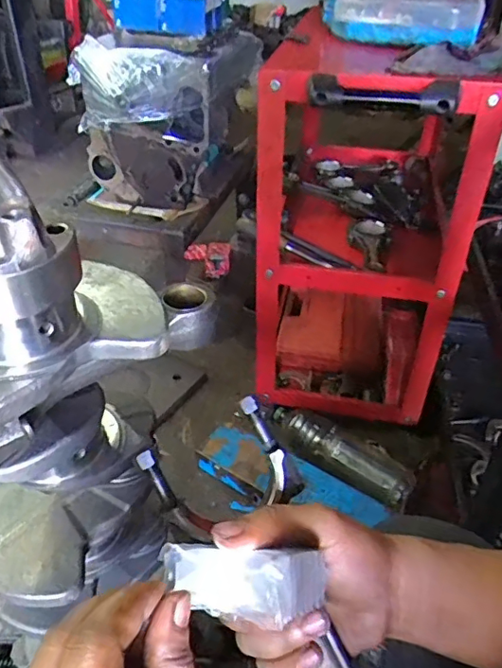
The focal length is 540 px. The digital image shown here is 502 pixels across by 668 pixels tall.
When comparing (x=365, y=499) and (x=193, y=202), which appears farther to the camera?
(x=193, y=202)

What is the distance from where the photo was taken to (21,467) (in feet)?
0.981

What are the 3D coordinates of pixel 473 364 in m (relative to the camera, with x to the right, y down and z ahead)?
(0.504, 0.070, 1.213)

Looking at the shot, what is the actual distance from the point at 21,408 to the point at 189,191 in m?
1.060

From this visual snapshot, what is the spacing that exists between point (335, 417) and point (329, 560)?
2.801 ft

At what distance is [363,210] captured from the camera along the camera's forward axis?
1170mm

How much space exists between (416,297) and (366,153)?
56.3 centimetres

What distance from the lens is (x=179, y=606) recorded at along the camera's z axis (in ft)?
0.744

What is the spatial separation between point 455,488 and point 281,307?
470 mm

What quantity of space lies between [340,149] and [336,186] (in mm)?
167

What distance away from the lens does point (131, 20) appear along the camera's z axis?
114.4 centimetres

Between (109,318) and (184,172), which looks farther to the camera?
(184,172)

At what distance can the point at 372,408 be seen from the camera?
109.0 cm

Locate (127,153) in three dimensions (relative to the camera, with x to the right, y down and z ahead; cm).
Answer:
(-27.5, -40.1, 120.4)

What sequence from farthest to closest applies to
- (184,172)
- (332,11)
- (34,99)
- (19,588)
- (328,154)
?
(34,99) > (328,154) > (184,172) > (332,11) > (19,588)

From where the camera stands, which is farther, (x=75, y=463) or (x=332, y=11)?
(x=332, y=11)

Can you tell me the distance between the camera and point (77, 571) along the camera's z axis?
1.166 ft

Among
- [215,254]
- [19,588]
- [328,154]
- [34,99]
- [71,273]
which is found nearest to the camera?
[71,273]

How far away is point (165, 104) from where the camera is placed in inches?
43.74

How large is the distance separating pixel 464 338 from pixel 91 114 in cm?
98.0

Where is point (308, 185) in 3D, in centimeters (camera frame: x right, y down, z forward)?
(12.7, -32.8, 119.8)

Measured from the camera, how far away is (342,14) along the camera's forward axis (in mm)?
934

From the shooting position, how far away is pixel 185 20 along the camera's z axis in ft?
3.636
